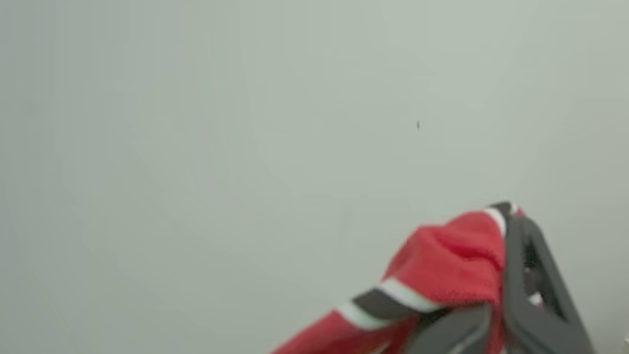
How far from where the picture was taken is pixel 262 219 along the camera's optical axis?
0.62 m

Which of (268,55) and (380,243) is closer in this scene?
(268,55)

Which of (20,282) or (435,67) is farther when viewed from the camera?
(435,67)

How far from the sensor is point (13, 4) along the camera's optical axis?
49.0 cm

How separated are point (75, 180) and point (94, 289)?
10.1 centimetres

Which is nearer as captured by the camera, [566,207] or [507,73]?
[507,73]

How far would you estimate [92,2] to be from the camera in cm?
50.9

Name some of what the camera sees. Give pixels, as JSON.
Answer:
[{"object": "red jersey", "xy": [436, 271]}]

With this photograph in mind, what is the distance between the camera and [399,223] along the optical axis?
2.264ft

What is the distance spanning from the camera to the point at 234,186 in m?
0.60

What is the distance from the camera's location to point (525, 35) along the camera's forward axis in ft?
2.27

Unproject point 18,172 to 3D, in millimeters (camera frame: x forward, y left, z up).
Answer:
(522, 226, 3)

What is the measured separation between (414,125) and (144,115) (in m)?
0.28

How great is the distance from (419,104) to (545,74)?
20.5cm

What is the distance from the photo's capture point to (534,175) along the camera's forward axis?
766 mm

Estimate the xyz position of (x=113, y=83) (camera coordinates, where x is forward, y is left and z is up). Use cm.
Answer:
(53.1, 15.9, 7.7)

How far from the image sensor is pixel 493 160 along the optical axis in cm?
72.7

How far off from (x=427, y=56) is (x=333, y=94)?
0.12 meters
